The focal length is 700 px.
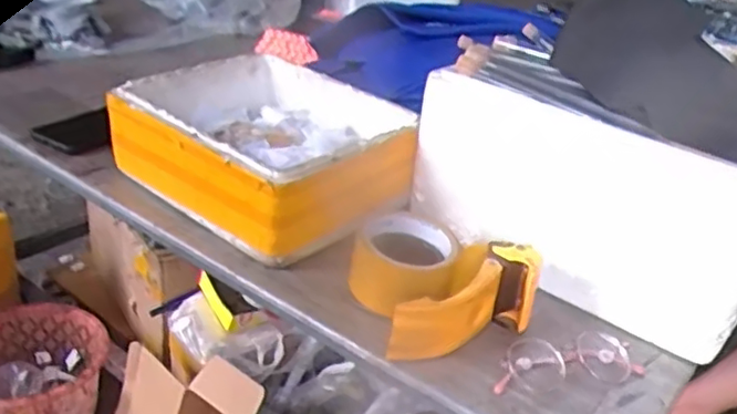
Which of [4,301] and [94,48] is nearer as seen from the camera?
[94,48]

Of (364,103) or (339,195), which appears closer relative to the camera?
(339,195)

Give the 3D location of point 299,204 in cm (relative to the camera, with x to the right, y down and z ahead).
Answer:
(-6.3, -0.3, 63.9)

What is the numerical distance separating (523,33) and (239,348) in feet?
2.532

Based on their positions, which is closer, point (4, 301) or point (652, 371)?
point (652, 371)

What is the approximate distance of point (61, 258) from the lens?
68.71 inches

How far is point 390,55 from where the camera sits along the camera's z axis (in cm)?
94.0

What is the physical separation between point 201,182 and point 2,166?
1.774 metres

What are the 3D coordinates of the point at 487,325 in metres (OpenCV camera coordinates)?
(0.106, 0.106, 0.627)

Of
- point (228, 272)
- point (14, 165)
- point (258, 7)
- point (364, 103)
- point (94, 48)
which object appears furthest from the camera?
point (14, 165)

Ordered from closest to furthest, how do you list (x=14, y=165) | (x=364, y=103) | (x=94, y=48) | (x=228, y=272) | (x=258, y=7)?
(x=228, y=272)
(x=364, y=103)
(x=94, y=48)
(x=258, y=7)
(x=14, y=165)

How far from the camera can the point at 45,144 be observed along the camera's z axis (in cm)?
82.1

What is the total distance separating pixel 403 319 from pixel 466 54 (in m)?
0.268

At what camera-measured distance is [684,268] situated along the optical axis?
1.996ft

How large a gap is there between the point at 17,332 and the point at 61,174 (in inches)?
28.38

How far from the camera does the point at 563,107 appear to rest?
0.669m

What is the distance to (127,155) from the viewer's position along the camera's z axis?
0.770 metres

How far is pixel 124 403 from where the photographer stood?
1270 mm

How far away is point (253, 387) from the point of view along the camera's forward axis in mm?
1127

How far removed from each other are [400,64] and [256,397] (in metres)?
0.577

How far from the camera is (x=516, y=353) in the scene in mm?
575

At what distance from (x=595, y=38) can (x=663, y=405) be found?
1.136 feet

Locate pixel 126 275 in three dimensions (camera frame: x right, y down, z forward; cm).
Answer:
(-49.5, 13.9, 143.7)
